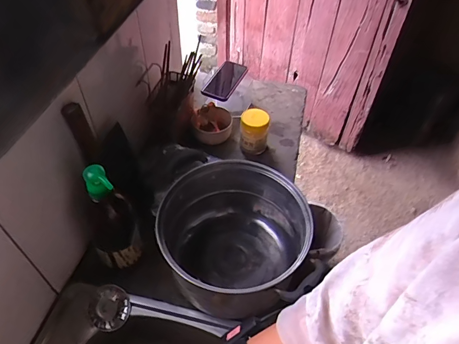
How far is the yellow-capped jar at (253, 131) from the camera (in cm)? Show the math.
Endpoints: (257, 108), (250, 154)
Actual size ≈ 12.5 cm
Size in pixels = √((257 − 250)² + (154 − 108)²) = 47 px
Focal length ≈ 360 px
Depth = focal length × actual size ÷ size in pixels = 360 × 12.5 ÷ 47 = 95.7 cm
